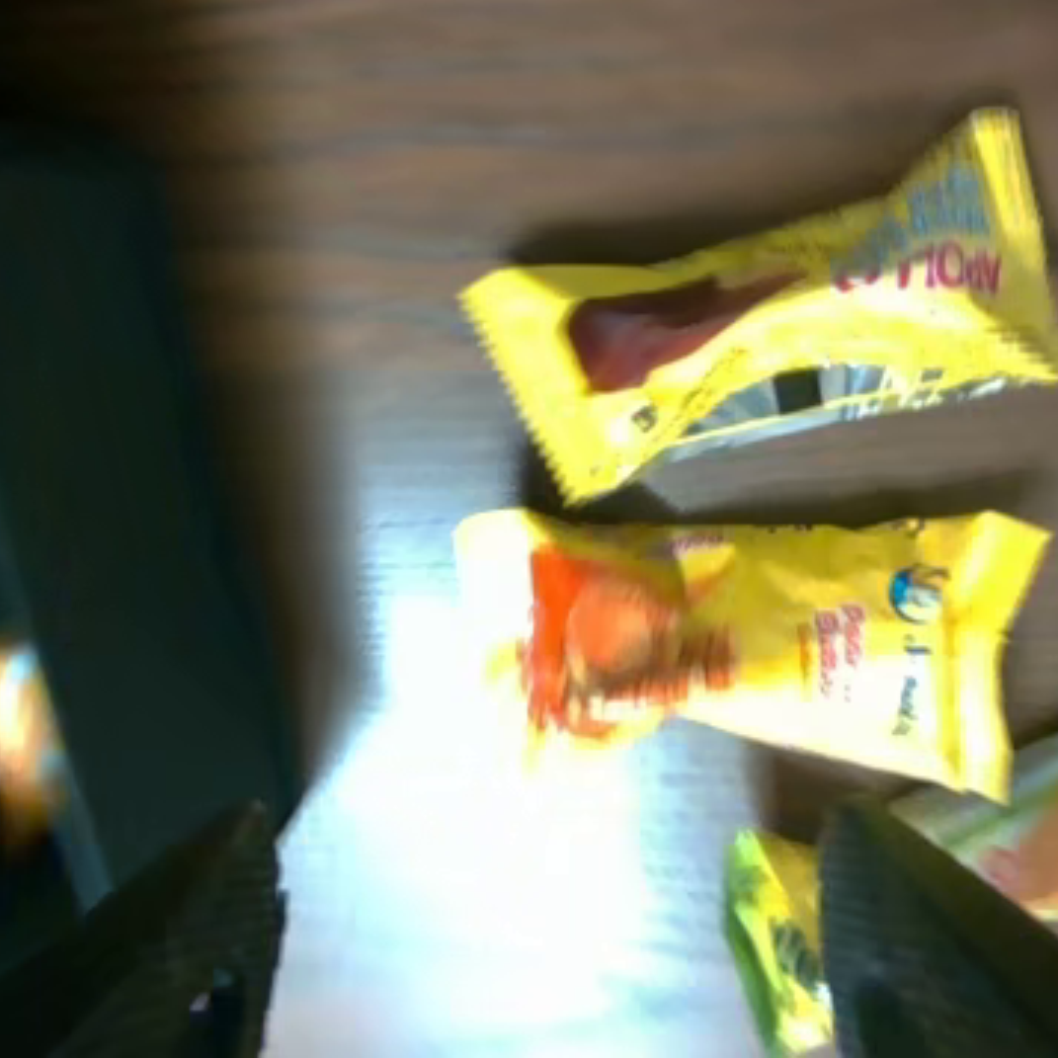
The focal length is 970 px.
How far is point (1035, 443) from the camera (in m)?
0.21
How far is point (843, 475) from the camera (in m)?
0.22
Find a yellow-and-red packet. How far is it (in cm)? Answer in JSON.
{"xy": [884, 300], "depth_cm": 17.3}
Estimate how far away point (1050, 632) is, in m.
0.22
